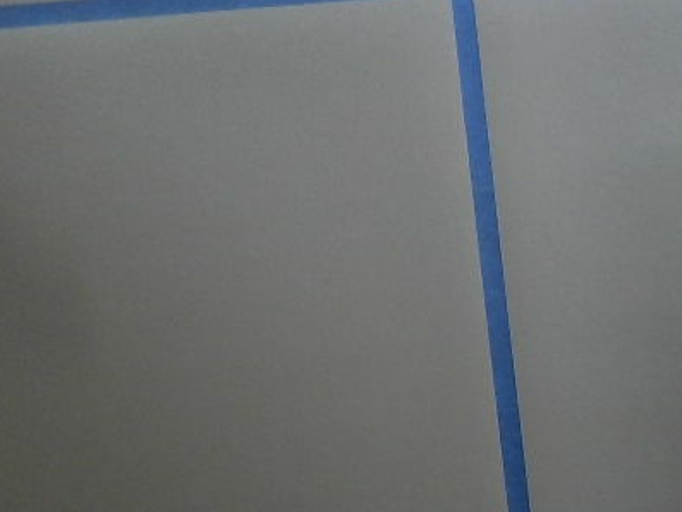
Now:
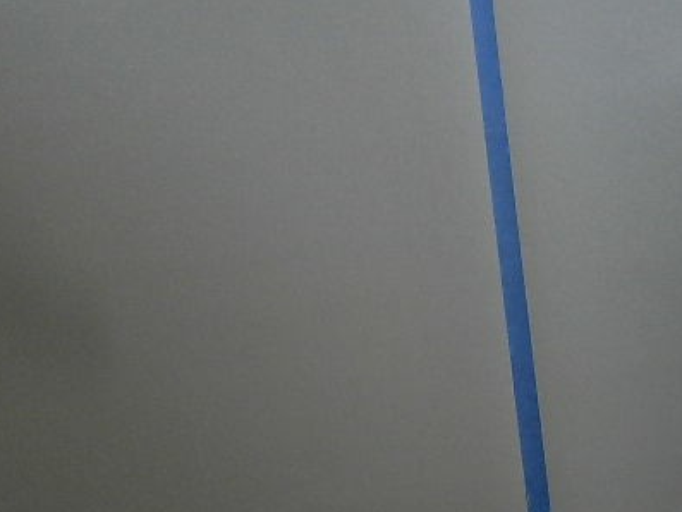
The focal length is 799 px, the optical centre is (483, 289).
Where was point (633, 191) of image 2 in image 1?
[615, 247]
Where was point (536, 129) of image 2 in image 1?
[522, 188]
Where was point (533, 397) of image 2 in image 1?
[518, 446]
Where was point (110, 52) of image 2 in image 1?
[113, 114]
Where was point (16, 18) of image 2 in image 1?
[22, 82]
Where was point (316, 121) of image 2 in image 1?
[311, 180]
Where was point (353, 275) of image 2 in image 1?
[345, 329]
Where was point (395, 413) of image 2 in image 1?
[385, 461]
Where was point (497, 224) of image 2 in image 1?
[484, 279]
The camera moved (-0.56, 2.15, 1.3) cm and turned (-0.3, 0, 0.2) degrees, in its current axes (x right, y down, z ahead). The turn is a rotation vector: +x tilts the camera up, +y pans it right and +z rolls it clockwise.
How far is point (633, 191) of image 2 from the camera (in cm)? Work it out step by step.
Same point in image 1: (615, 247)
Lens distortion: small
Without the rotation = (615, 247) rotated by (0.3, 0, -0.2) degrees = (615, 242)
Shift in y = 242 - 191 = 51 px
Pixels from centre = 242 - 289 = -47 px
Depth = (focal length · move down - pixels from centre · move ahead) / shift = (799 · 2.15 - (-47) · 1.3) / 51 = (1717.85 - (-61.1)) / 51 = 1778.95 / 51 = 34.9 cm
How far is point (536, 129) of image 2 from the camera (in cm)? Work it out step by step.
Same point in image 1: (522, 188)
Lens distortion: small
Without the rotation = (522, 188) rotated by (0.3, 0, -0.2) degrees = (522, 184)
Shift in y = 184 - 129 = 55 px
Pixels from centre = 184 - 289 = -105 px
Depth = (focal length · move down - pixels from centre · move ahead) / shift = (799 · 2.15 - (-105) · 1.3) / 55 = (1717.85 - (-136.5)) / 55 = 1854.35 / 55 = 33.7 cm
